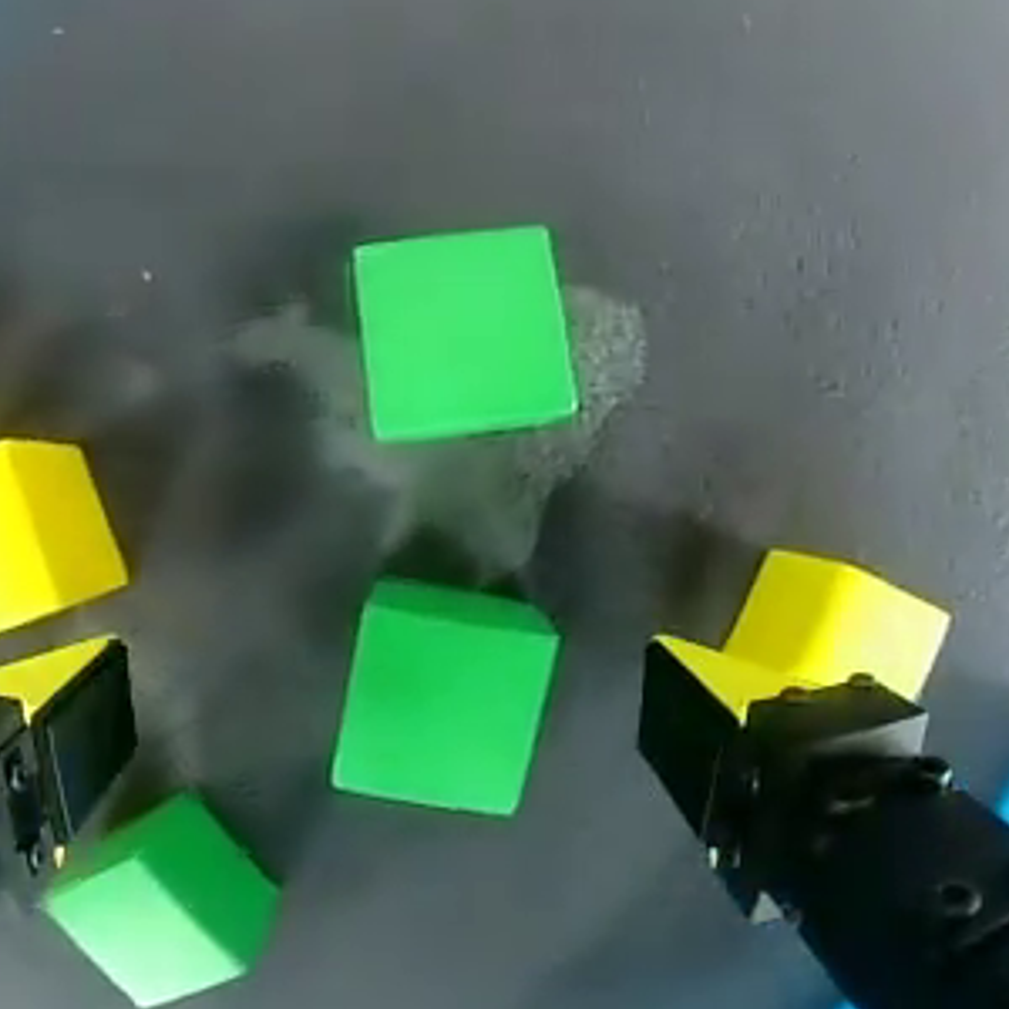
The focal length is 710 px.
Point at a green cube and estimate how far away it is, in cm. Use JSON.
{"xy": [462, 307], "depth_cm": 9.9}
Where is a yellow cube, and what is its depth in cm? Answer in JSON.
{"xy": [5, 539], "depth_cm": 9.8}
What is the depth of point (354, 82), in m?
0.131
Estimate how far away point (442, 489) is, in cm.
12.3
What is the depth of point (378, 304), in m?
0.099
